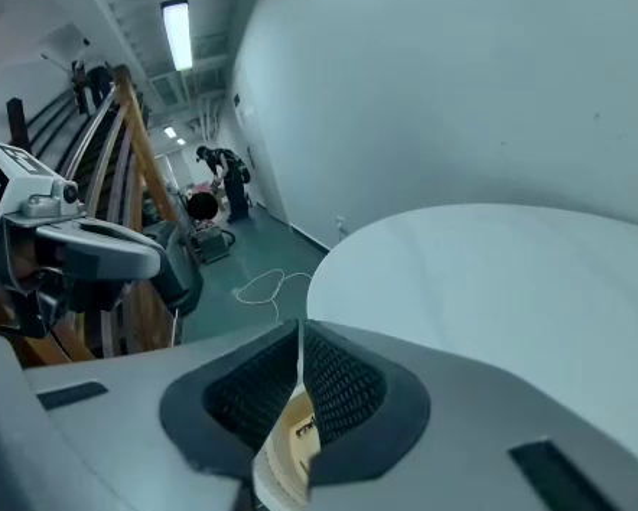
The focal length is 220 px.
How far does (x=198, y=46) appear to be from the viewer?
1.688m

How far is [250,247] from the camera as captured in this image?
2.571 meters

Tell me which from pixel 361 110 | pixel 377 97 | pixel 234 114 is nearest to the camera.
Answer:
pixel 377 97

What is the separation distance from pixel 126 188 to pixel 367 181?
1863 millimetres

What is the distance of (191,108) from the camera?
3.209m

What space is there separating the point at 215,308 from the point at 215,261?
2.980 feet

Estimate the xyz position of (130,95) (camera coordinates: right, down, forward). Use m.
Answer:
(-1.851, -1.487, 1.313)

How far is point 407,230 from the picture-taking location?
1.684 feet

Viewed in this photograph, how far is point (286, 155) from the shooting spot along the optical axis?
180.6 centimetres

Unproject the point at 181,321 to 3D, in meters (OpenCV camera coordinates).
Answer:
(-1.088, 0.562, 1.559)

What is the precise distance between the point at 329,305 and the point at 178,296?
1.725m

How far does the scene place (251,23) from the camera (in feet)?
3.789

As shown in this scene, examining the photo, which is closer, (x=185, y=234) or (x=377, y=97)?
(x=377, y=97)

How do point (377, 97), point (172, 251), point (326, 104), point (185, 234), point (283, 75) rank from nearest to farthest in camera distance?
point (377, 97), point (326, 104), point (283, 75), point (172, 251), point (185, 234)

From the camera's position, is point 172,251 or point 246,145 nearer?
point 172,251

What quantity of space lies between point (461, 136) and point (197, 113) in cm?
462.8

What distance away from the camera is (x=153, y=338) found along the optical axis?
1.060m

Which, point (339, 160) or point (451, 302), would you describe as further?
point (339, 160)

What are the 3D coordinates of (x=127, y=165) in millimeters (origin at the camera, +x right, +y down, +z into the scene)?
(-1804, -783, 1491)

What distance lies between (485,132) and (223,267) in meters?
2.408

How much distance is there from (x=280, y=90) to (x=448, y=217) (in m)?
1.549

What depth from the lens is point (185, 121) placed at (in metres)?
3.360

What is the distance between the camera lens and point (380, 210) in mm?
1067
